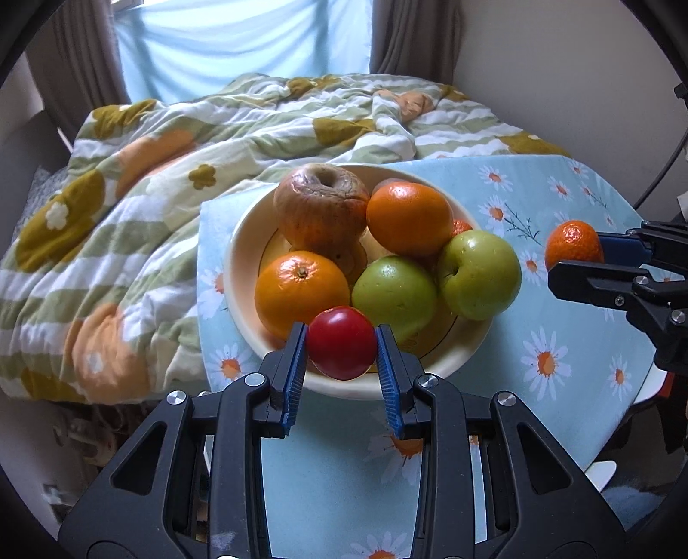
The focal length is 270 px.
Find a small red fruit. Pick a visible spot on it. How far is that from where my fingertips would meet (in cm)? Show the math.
Where the fingertips would meet: at (342, 332), depth: about 13.1 cm
Small red fruit: at (341, 342), depth: about 10.2 cm
Ahead = object depth - fingertip depth = 10.2 - 13.1 = -2.9 cm
Right of the fingertips: about 0.0 cm
Down from the fingertips: about -0.3 cm
Distance = sqrt(ahead^2 + right^2 + down^2) = sqrt((-2.9)^2 + 0.0^2 + (-0.3)^2) = 2.9 cm
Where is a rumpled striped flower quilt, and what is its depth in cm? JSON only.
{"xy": [142, 207], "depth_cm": 44.4}
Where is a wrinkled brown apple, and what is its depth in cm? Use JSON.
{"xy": [320, 207], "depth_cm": 16.1}
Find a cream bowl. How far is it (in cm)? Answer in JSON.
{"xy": [241, 275], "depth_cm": 17.8}
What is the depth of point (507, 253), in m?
0.134
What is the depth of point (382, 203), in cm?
15.5
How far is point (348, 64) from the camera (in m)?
1.180
